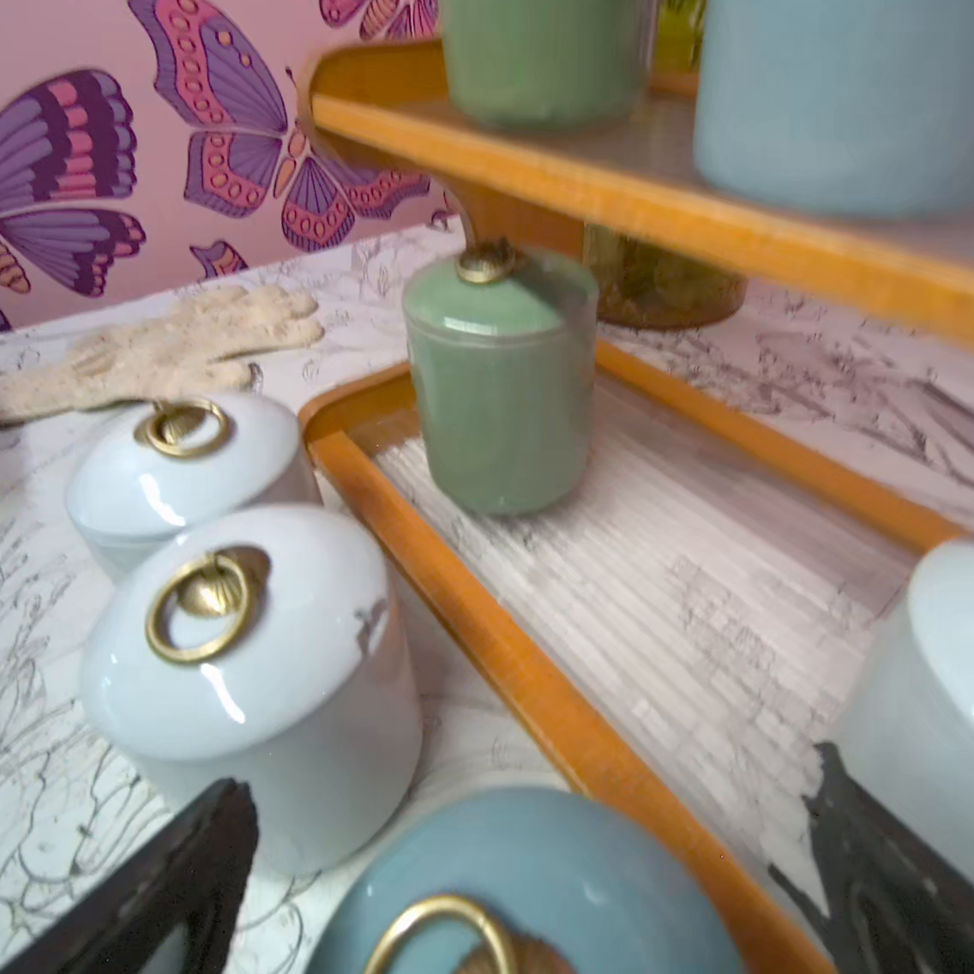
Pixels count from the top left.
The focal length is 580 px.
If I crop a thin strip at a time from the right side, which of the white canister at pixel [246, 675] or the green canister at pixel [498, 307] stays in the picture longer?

the white canister

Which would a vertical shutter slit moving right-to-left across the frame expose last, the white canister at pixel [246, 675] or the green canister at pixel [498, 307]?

the white canister

